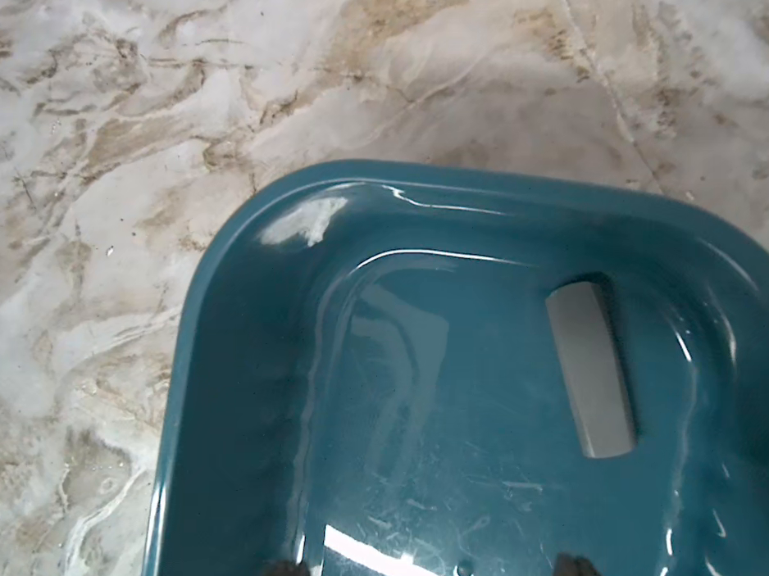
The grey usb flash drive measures 19 millimeters across.
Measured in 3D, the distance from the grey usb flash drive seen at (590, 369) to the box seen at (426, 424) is 61 millimeters.
